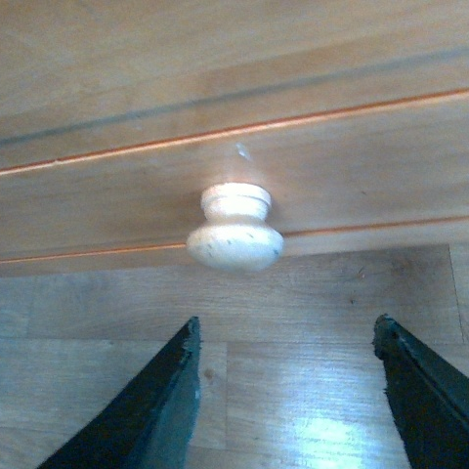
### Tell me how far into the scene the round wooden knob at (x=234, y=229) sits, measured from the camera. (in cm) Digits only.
10

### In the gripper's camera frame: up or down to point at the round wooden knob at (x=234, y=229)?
up

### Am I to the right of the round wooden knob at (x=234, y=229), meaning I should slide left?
Yes.

